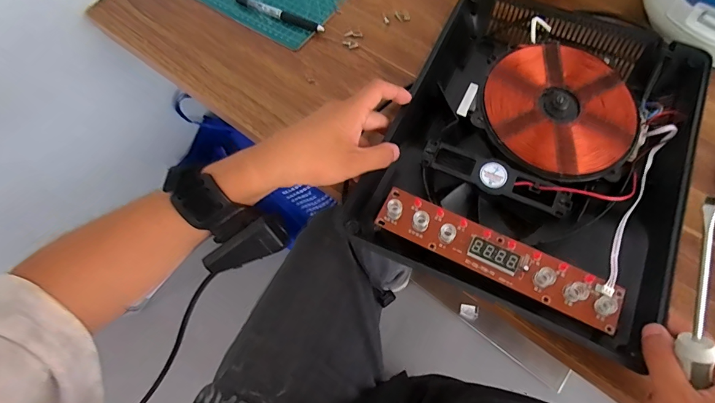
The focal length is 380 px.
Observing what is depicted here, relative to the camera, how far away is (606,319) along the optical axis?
0.934ft

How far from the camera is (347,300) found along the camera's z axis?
0.538 meters

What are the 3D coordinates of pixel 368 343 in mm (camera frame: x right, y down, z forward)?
(18, 198, 539)

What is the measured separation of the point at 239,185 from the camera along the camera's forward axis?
1.002 feet

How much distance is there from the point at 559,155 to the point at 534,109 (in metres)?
0.054

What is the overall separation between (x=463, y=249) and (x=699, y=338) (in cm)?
17.1

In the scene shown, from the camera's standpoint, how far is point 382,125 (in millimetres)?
376

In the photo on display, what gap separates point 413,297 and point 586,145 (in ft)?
2.530

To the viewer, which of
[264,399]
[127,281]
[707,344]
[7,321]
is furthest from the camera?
[264,399]

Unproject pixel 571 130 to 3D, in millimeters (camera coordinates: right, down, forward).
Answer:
(210, -69, 354)

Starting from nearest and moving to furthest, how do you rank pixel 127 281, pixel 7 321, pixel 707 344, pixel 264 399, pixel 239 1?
pixel 707 344 < pixel 7 321 < pixel 127 281 < pixel 264 399 < pixel 239 1

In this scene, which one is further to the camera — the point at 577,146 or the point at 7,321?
the point at 577,146

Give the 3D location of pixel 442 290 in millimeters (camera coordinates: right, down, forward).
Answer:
(236, 243, 1033)

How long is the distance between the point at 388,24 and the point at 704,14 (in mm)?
355

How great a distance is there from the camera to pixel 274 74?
0.475m

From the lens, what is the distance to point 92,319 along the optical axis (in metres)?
0.344

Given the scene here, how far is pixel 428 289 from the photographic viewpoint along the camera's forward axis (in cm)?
104.1

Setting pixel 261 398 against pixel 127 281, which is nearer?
pixel 127 281

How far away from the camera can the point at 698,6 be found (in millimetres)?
374

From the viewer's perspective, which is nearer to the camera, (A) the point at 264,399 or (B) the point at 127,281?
(B) the point at 127,281

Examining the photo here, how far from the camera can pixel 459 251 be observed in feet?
1.058

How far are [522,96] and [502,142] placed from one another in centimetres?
5.8

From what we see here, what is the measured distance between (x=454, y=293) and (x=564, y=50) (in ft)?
2.503
